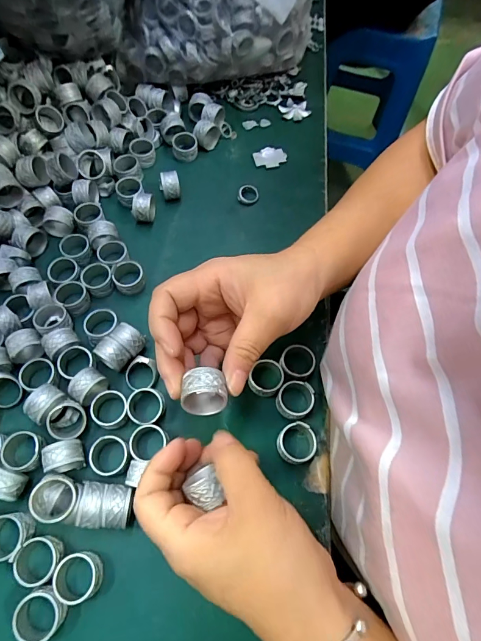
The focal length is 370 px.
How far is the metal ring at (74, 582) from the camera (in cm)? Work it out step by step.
Opposite edges: (77, 552), (77, 605)
Real span ≈ 3.5 cm
Apparent span = 605 − 552 = 53 px
Depth = focal length × real span / apparent span = 370 × 3.5 / 53 = 24.4 cm
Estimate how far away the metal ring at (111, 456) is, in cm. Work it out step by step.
Opposite edges: (108, 435), (108, 477)
Real span ≈ 3.2 cm
Apparent span = 477 − 435 = 42 px
Depth = focal length × real span / apparent span = 370 × 3.2 / 42 = 28.2 cm
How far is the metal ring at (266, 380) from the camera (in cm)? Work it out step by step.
Opposite edges: (266, 359), (266, 397)
Real span ≈ 3.1 cm
Apparent span = 397 − 359 = 38 px
Depth = focal length × real span / apparent span = 370 × 3.1 / 38 = 30.2 cm
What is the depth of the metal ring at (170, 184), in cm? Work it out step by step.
Opposite edges: (170, 170), (170, 201)
Real span ≈ 3.2 cm
Apparent span = 201 − 170 = 31 px
Depth = focal length × real span / apparent span = 370 × 3.2 / 31 = 38.2 cm
